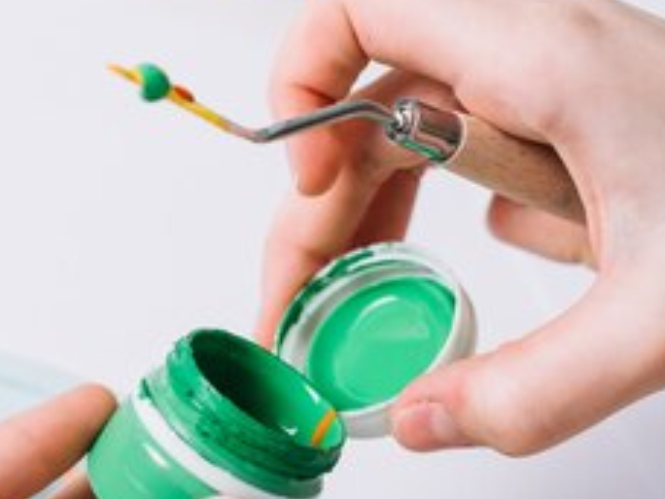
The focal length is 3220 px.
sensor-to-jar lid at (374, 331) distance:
592mm
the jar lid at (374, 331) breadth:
33mm
